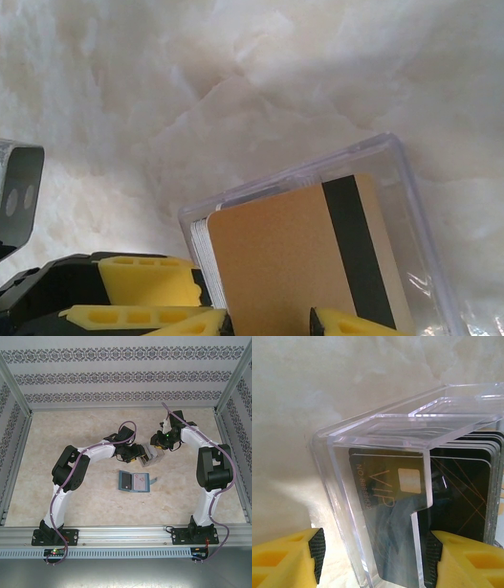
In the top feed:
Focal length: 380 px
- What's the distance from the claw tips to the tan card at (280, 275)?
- The fingertips are 13 millimeters from the tan card at (280, 275).
